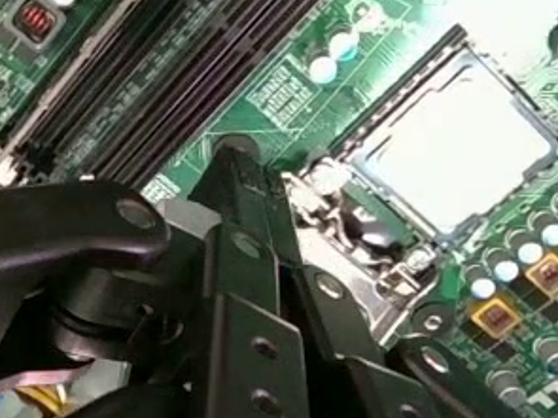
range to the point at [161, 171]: 193 millimeters
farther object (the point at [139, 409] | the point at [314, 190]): The point at [314, 190]
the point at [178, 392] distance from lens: 86 millimeters
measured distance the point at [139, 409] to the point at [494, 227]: 144 millimeters
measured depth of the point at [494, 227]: 205 millimeters
